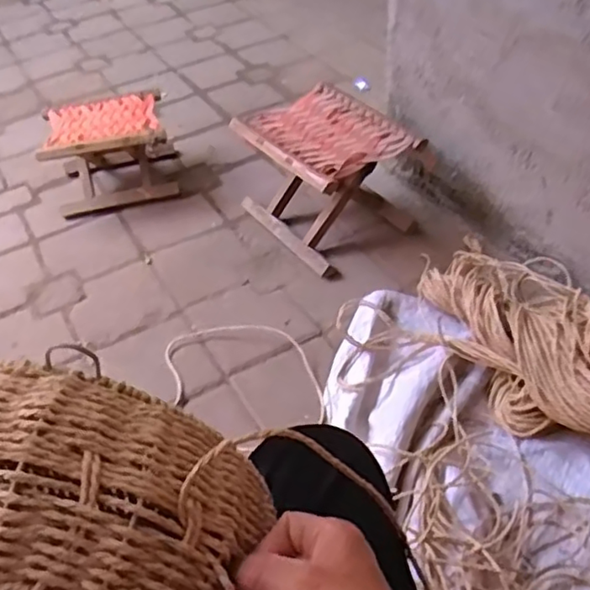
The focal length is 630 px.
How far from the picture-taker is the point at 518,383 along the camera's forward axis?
3.339 ft

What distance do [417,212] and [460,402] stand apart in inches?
21.54

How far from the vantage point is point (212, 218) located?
4.906 ft

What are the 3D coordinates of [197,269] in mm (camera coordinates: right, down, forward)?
(-210, -55, 1356)

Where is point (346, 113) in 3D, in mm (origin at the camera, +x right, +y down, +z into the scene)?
(111, -389, 1340)

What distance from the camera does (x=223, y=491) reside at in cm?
36.4

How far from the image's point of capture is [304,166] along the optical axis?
1.18 m

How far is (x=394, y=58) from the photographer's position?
1.39m

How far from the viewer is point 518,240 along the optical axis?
1.28 meters

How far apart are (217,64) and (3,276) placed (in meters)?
1.10

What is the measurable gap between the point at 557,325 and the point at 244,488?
0.78 meters

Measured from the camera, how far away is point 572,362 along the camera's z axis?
37.79 inches

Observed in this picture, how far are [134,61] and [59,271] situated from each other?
1.11 meters

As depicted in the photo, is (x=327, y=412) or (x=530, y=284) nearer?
(x=327, y=412)

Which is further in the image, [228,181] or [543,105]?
[228,181]

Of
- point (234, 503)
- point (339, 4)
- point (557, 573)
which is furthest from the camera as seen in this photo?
point (339, 4)

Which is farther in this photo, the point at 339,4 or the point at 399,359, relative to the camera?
the point at 339,4

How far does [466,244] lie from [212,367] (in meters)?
0.61

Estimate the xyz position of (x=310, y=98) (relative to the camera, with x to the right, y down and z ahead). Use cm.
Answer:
(3.4, -43.3, 138.3)

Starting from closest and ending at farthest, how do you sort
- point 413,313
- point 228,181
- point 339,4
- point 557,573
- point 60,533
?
point 60,533
point 557,573
point 413,313
point 228,181
point 339,4

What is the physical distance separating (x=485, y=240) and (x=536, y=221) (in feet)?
0.52

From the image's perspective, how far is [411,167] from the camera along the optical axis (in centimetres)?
152.1

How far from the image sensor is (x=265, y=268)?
1349 millimetres
